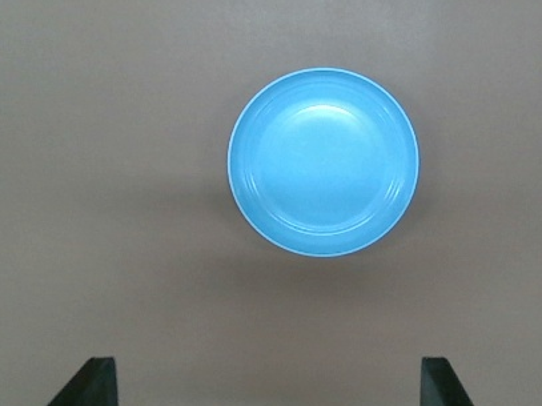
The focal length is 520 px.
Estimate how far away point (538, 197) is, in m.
0.56
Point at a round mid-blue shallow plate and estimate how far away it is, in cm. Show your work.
Pixel: (322, 153)
Endpoints: (228, 162), (418, 162)
Span in the image = 418 - 228 = 190 px
Physical span ~ 19.6 cm
Depth = focal length * physical span / span in the image = 520 * 19.6 / 190 = 53.6 cm
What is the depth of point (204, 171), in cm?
56.0
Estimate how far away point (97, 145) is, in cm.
55.7
